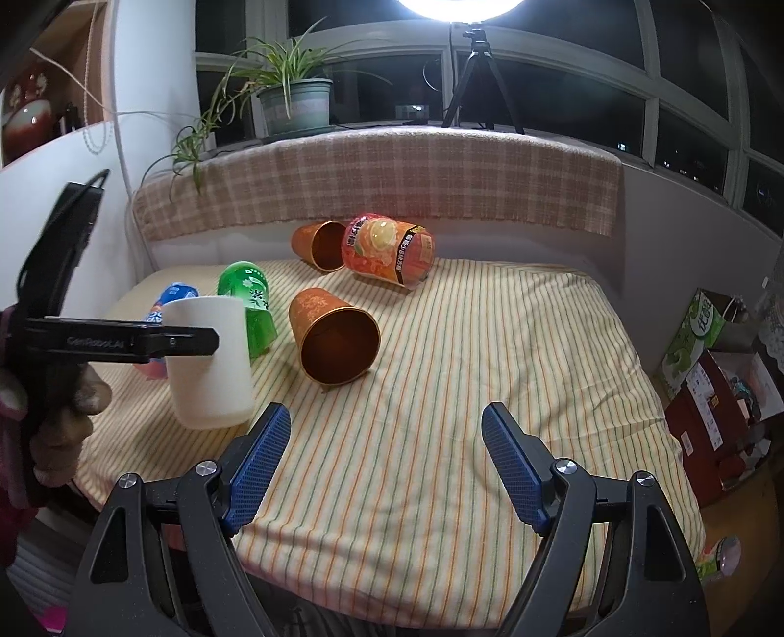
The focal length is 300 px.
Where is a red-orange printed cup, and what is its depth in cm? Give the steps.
Pixel: (385, 248)
Endpoints: (343, 235), (432, 262)
Apparent span = √((432 - 343)² + (262 - 235)²) = 93 px
True span ≈ 11.4 cm
Distance from the camera = focal length × true span / apparent span = 300 × 11.4 / 93 = 36.8 cm
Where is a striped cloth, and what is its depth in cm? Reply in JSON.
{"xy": [385, 518], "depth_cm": 16.5}
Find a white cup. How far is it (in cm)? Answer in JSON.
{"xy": [210, 388], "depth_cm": 18.1}
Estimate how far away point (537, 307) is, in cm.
31.5
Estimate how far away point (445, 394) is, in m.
0.242
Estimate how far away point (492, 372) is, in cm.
25.6
